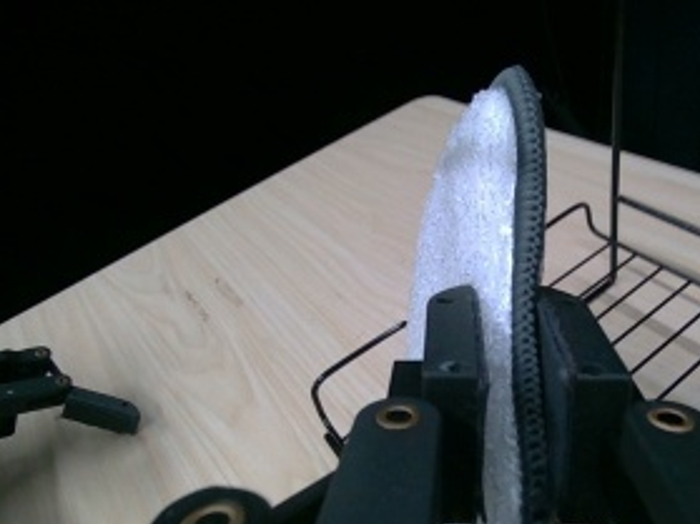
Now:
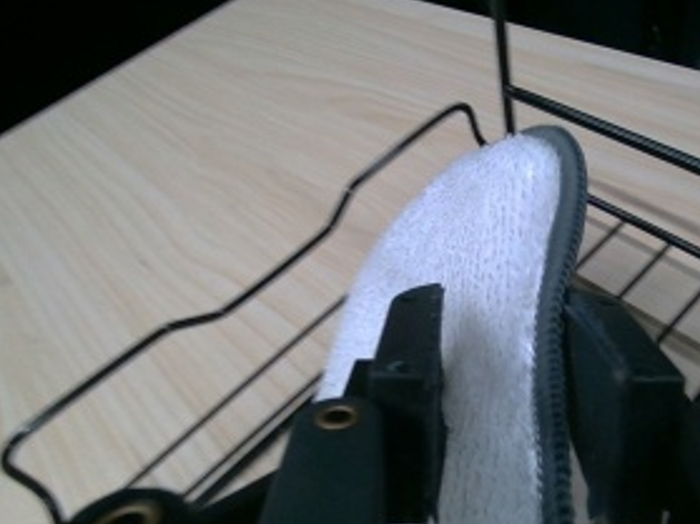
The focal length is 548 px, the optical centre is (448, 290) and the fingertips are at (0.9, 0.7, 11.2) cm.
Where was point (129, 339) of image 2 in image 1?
[337, 344]
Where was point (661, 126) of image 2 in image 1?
out of view
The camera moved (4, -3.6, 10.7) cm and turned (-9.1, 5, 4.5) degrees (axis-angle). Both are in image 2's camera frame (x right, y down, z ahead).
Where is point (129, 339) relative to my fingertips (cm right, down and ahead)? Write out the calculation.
Match in image 1: (337, 344)
Lens distortion: small
Without the rotation = (337, 344) rotated by (9.1, -5, -4.5) degrees = (288, 268)
Disparity in x = 288 - 129 = 159 px
Pixels from centre = 288 - 448 = -160 px
Depth = (focal length · move right - pixels from centre · move ahead) / disparity = (548 · 4 - (-160) · 10.7) / 159 = (2192 - (-1712)) / 159 = 3904 / 159 = 24.6 cm
Right of the camera = (x - centre x) · depth / focal length = (129 - 448) · 24.6 / 548 = -14.3 cm
Down from the camera = (y - centre y) · depth / focal length = (339 - 290) · 24.6 / 548 = 2.2 cm
Offset = (right, down, depth) - fingertips = (-14.3, 2.2, 24.6) - (0.9, 0.7, 11.2) = (-15.2, 1.5, 13.4) cm
Would the fingertips close on that exact spot? no
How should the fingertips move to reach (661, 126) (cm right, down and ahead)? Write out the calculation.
Match in image 1: out of view, so can't triangulate
Depth ≈ 26.0 cm
Right of the camera = (x - centre x) · depth / focal length = (661 - 448) · 26.0 / 548 = 10.1 cm
Down from the camera = (y - centre y) · depth / focal length = (126 - 290) · 26.0 / 548 = -7.8 cm
Offset = (right, down, depth) - fingertips = (10.1, -7.8, 26.0) - (0.9, 0.7, 11.2) = (9.2, -8.5, 14.8) cm
Would the fingertips close on that exact spot? no
